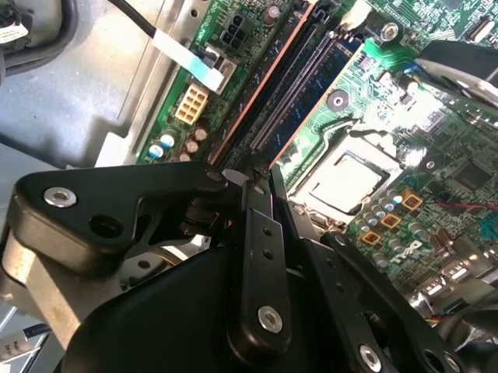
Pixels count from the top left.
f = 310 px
gripper aperture needed for the square silver processor chip near column 355, row 172? 55 millimetres
What's nearer the camera in this picture, the white sticker near column 14, row 31 or the motherboard near column 359, row 95? The white sticker
need distance the square silver processor chip near column 355, row 172 to the motherboard near column 359, row 95 47 millimetres
